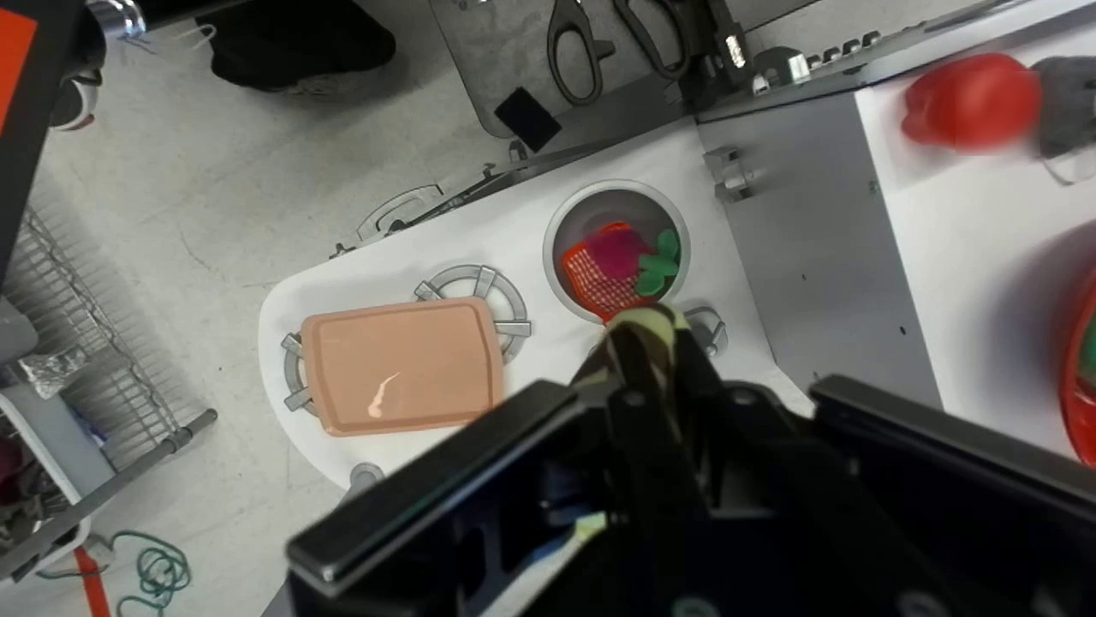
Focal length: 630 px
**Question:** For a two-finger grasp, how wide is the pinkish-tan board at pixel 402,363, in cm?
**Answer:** 15.4 centimeters

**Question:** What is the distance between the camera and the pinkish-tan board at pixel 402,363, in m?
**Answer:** 0.725 meters

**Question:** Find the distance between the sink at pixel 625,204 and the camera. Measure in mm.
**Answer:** 697 millimeters

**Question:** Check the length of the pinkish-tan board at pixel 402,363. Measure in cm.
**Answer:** 23.5 centimeters

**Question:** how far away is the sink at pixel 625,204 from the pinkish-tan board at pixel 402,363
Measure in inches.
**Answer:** 12.3 inches

